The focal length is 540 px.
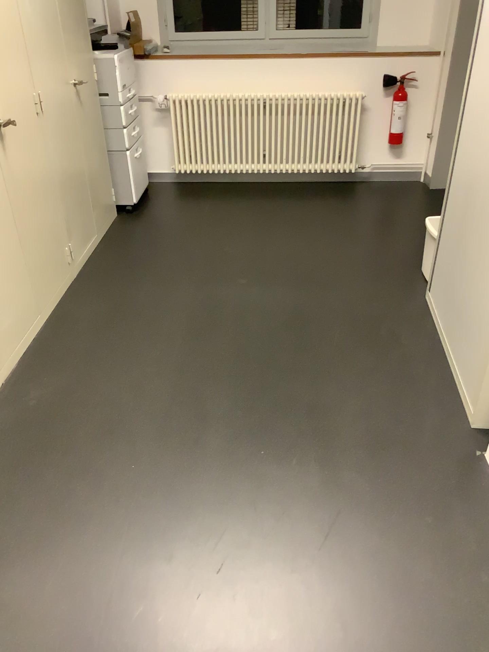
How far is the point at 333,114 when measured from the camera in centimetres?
418

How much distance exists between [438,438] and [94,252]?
235cm

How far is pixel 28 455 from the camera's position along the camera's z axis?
1.95 metres

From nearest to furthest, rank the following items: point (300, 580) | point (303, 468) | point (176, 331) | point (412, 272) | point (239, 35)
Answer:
point (300, 580) → point (303, 468) → point (176, 331) → point (412, 272) → point (239, 35)

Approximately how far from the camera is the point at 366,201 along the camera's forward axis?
4.12 metres

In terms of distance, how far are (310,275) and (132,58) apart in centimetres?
214

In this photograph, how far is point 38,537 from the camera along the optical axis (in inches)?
65.2

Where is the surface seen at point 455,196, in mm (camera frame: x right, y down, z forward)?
(944, -546, 2406)

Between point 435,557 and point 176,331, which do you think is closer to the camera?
point 435,557

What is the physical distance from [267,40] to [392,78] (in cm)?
120

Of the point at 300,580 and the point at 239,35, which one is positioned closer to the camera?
the point at 300,580

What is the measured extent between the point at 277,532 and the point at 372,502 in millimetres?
331

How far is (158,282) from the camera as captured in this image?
10.0ft

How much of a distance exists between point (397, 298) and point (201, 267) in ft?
3.73

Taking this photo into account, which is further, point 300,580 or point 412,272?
point 412,272

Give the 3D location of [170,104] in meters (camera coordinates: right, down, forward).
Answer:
(-0.56, -1.66, 4.18)

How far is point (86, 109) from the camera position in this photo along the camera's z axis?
3.33 meters

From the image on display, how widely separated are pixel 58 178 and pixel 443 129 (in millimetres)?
1937

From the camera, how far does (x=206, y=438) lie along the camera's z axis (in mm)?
2014

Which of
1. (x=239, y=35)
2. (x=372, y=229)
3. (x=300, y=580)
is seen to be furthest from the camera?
(x=239, y=35)

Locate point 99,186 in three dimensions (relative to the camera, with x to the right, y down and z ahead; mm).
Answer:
(-951, -878, 3572)

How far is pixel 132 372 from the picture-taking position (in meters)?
2.36

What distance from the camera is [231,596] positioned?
1.49 meters
